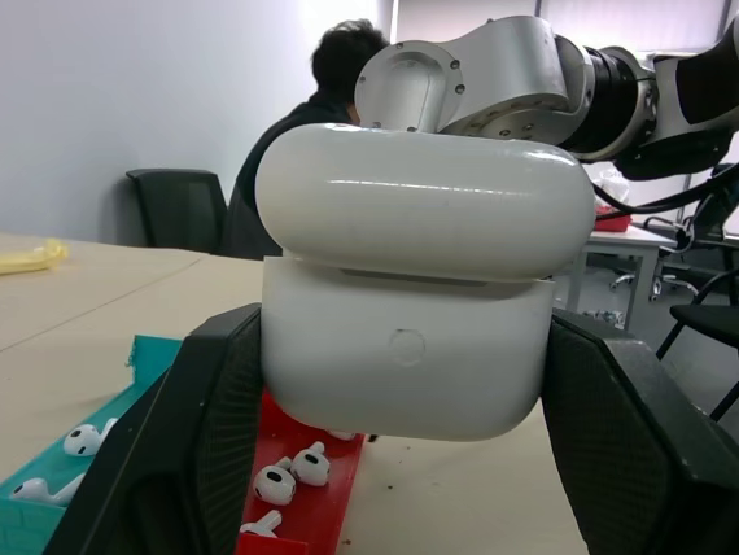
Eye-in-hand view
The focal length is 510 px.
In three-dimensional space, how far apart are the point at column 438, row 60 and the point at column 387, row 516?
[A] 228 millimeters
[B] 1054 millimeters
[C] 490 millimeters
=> A
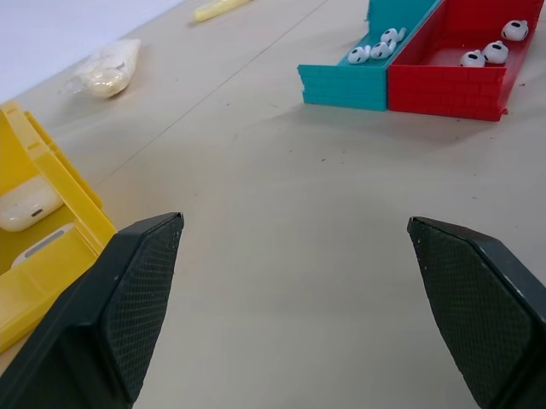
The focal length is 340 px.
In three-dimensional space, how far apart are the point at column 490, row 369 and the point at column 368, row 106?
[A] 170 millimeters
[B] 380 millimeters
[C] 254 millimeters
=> C
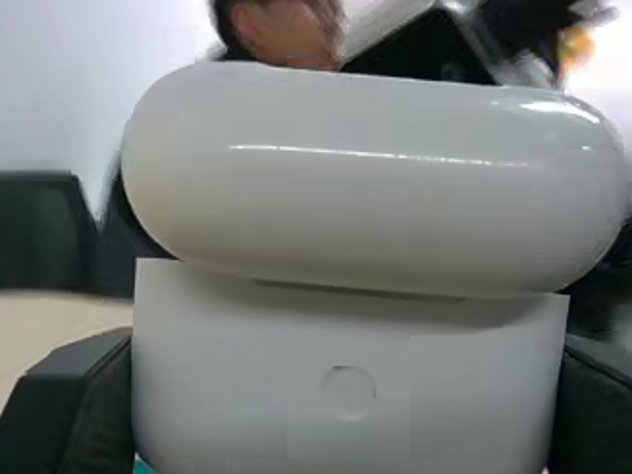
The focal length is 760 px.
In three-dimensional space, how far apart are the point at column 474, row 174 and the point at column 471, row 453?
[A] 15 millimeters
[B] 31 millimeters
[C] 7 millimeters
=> B
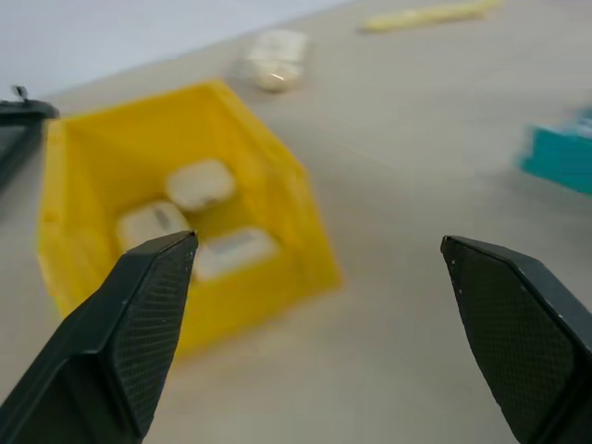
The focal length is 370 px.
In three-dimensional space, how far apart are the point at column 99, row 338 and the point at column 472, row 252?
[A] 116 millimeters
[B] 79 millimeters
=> B
